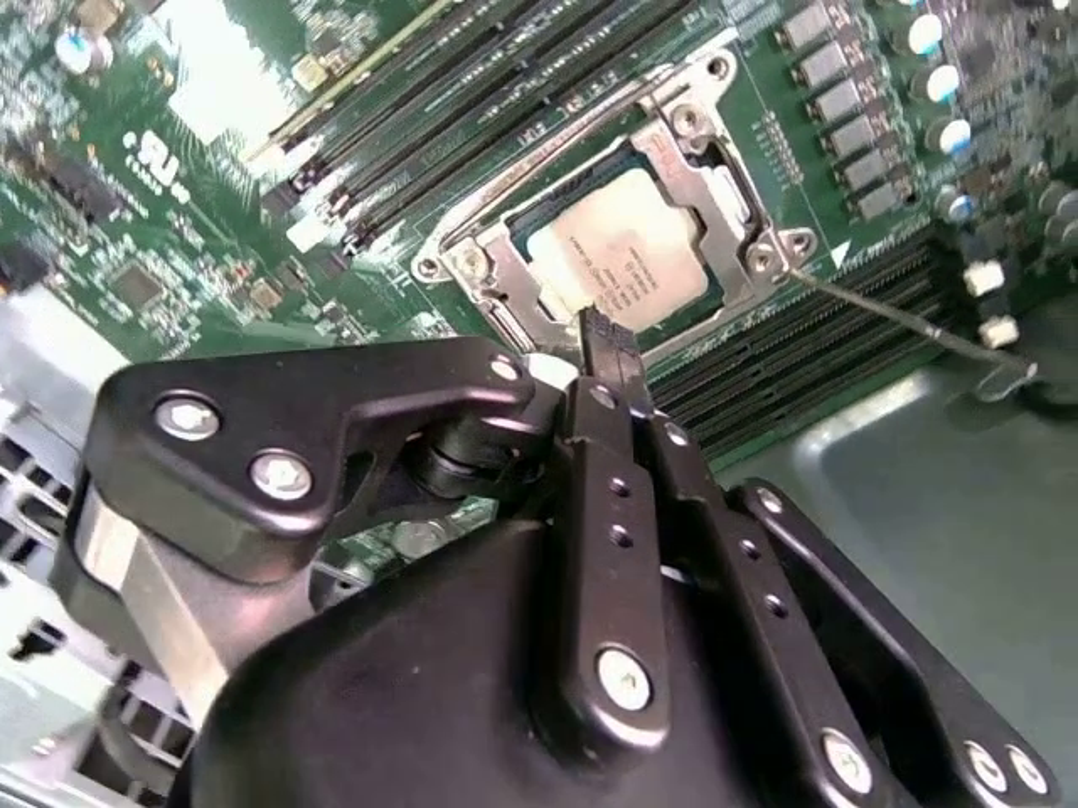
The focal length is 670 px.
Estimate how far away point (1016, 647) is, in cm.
15.0
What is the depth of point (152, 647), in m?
0.071
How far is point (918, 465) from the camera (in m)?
0.199
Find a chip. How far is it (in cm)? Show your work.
Location: (619, 251)
Edge pixels: (558, 302), (692, 214)
Size in pixels = √((692 − 558)² + (302 − 214)²) = 160 px
Physical size ≈ 4.4 cm
Depth = focal length × physical size / size in pixels = 670 × 4.4 / 160 = 18.4 cm
